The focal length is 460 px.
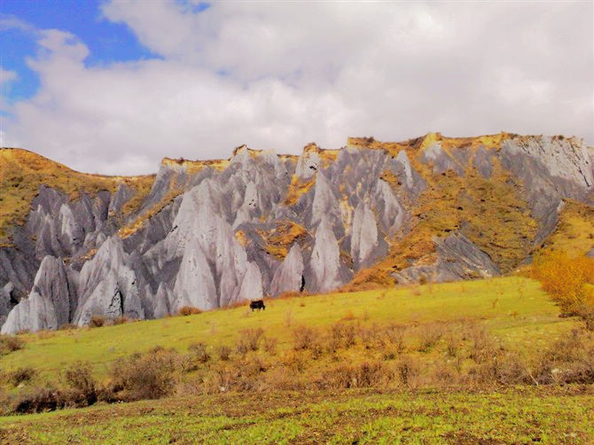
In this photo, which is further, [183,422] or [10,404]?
[10,404]

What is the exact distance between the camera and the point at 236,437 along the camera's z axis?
33.2 feet

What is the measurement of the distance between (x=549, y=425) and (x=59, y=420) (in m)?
13.2

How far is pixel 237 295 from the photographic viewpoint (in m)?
76.2

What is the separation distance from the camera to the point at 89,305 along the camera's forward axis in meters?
72.9

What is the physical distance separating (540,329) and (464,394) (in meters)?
10.9

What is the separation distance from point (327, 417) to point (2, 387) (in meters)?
17.5

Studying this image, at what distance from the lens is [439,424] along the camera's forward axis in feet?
31.2

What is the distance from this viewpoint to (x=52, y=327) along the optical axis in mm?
69938

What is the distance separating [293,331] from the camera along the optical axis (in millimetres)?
26703

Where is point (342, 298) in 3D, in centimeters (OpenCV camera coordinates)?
(406, 673, 4128)

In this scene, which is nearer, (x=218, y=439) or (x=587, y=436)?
(x=587, y=436)

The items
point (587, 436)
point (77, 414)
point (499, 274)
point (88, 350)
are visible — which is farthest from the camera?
point (499, 274)

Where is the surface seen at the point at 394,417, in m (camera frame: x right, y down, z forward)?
(2.14, 4.31, 10.23)

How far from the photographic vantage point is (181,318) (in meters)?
42.3

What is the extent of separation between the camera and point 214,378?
18.6 m

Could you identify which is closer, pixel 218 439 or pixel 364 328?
pixel 218 439

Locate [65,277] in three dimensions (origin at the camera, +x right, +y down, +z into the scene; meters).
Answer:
(-39.26, 9.38, 78.69)

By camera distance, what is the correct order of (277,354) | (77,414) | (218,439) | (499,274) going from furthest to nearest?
(499,274)
(277,354)
(77,414)
(218,439)

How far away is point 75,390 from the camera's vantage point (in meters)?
18.4

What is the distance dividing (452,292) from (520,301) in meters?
7.79

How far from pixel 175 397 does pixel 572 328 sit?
16.7 meters

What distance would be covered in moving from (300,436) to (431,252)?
58.6 meters
